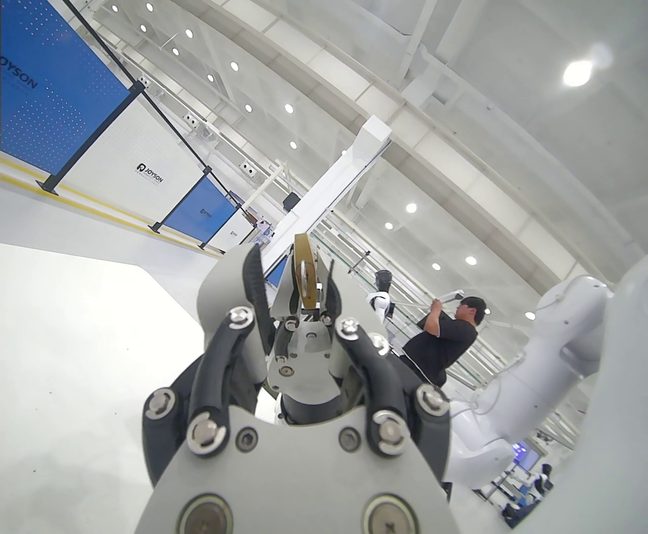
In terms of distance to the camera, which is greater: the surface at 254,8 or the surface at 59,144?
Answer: The surface at 254,8
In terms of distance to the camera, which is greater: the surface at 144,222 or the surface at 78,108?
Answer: The surface at 144,222
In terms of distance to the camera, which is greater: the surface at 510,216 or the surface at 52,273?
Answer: The surface at 510,216
